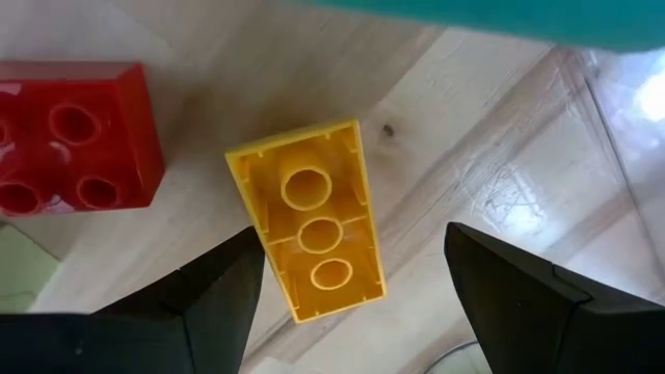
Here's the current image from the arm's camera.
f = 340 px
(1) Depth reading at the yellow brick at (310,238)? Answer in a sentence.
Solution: Its depth is about 9.6 cm.
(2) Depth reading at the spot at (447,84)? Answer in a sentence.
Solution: Its depth is about 10.2 cm.
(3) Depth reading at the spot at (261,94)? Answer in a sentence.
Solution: Its depth is about 9.2 cm.
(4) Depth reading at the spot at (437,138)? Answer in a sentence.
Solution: Its depth is about 11.1 cm.
